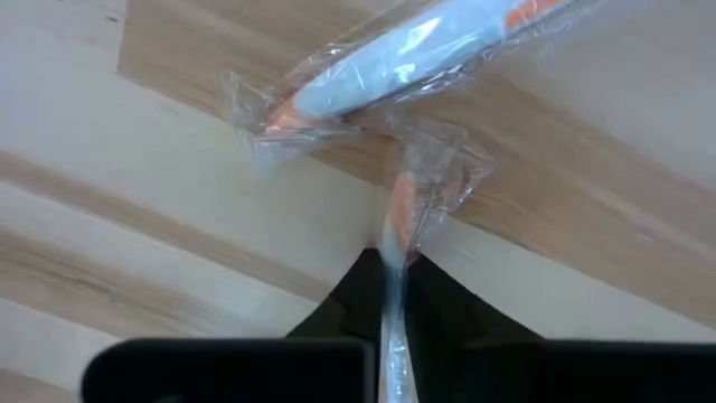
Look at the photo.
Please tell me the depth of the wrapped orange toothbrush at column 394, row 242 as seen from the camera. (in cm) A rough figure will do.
9cm
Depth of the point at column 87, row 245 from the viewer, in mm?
93mm
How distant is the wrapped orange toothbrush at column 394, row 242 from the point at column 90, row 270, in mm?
81mm
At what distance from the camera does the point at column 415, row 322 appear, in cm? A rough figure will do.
8cm
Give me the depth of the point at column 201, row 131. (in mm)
83mm
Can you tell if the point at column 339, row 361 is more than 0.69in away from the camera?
Yes
